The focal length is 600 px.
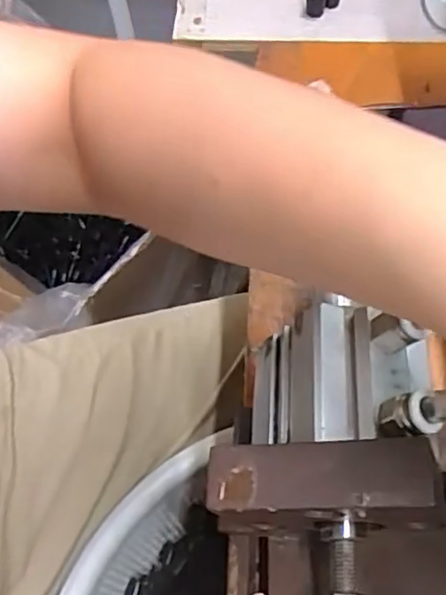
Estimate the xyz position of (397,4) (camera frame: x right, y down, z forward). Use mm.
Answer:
(135, -226, 436)

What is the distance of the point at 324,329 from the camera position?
21.4cm

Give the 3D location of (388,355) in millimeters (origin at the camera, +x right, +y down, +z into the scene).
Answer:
(60, 20, 212)

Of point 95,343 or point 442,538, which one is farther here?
point 95,343

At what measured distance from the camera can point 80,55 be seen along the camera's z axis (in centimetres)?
21.6

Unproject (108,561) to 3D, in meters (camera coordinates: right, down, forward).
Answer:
(-0.079, 0.185, 0.451)

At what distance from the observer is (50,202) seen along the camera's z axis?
0.794ft

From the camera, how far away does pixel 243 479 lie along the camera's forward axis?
19.5cm

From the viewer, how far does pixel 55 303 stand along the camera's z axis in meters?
0.719

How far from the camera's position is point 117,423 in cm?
43.3

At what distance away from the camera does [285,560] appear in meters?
0.247

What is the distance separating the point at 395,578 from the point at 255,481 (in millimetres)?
81

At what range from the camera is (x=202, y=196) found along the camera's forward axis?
0.180 meters

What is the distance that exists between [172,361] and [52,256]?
0.600 meters

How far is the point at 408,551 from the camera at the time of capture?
9.10 inches

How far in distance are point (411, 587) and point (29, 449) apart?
0.925 ft

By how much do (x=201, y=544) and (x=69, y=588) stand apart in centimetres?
12.0

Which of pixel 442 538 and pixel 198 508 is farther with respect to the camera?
pixel 198 508

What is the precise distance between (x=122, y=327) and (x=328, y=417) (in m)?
0.322

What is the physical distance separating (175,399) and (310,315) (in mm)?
247
